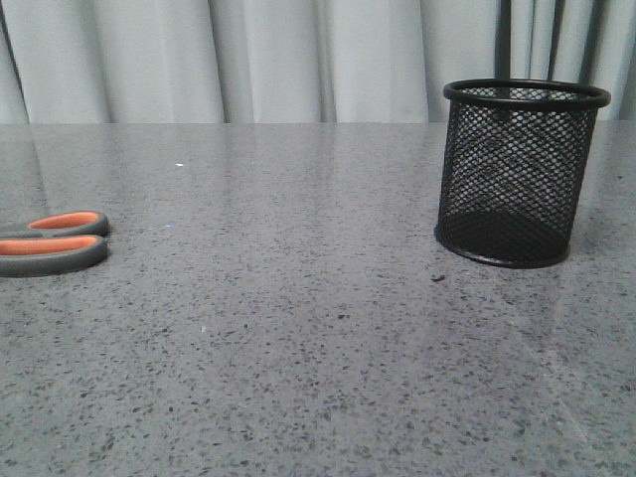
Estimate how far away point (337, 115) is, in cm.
72.3
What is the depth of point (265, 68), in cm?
64.4
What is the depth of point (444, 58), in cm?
68.8
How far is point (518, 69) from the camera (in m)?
0.660
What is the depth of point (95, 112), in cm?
66.9
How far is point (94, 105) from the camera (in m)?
0.664
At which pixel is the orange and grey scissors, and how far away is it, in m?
(64, 242), 0.302 m
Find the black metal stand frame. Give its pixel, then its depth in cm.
(594, 38), 70.7 cm
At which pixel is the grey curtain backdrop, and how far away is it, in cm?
(86, 61), 64.3 cm
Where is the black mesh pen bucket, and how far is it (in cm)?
(517, 150), 26.2 cm
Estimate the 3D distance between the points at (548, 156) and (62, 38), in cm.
62.0
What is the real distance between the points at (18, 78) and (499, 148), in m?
0.654
